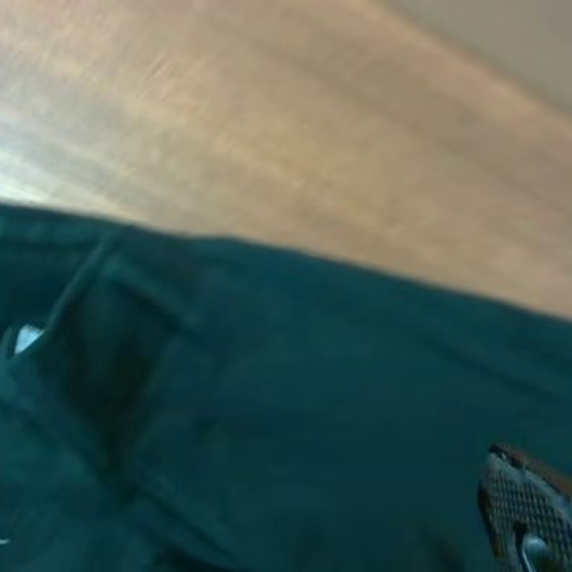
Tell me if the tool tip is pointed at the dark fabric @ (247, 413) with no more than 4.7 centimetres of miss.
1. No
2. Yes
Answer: 1.
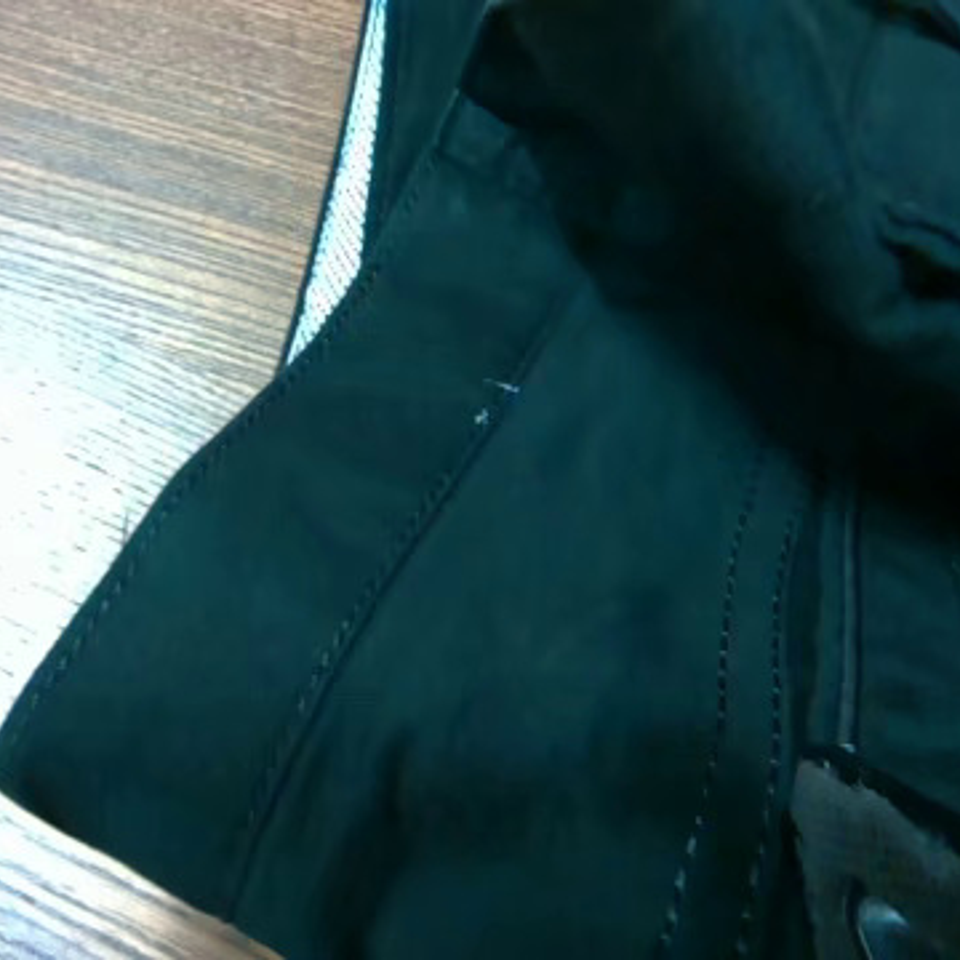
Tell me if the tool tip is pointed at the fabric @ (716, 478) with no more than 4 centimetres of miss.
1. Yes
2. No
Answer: 2.
